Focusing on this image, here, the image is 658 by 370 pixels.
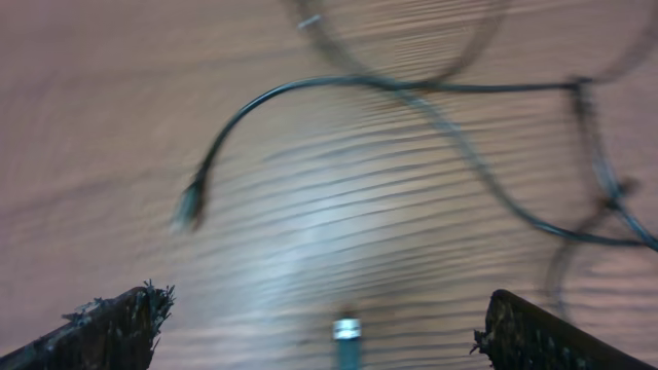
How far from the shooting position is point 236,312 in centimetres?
23.6

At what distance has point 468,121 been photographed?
0.842ft

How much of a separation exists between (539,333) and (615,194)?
233mm

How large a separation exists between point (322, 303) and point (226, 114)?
16.4cm

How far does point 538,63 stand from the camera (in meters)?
0.26

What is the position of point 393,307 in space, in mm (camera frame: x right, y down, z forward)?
(46, 86, 231)

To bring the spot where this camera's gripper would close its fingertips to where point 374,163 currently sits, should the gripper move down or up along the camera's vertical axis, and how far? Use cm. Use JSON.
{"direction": "up", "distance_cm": 4.9}

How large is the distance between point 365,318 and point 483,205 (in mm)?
118

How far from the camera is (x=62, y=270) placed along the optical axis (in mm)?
249

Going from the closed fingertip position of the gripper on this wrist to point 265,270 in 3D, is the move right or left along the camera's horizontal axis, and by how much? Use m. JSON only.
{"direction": "left", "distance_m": 0.044}

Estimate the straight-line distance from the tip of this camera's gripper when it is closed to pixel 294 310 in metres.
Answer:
0.15

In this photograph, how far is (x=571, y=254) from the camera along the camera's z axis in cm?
23.2

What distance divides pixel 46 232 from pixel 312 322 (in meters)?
0.22

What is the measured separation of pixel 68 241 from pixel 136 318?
0.23m

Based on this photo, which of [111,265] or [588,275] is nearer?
[588,275]

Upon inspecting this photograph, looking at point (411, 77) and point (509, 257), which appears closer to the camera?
point (509, 257)

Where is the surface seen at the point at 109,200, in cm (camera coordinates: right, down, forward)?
(-16.9, 1.4, 25.9)

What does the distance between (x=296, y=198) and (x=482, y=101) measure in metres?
0.16

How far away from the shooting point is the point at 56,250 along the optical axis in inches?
9.96

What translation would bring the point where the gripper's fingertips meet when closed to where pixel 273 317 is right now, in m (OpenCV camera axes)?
(-0.037, 0.059, 0.139)

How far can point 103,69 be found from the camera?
0.28 metres

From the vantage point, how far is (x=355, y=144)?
25.8 cm

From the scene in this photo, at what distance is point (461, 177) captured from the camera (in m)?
0.25

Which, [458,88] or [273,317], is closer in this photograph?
[273,317]

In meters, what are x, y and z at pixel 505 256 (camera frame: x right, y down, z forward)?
(0.126, 0.052, 0.234)
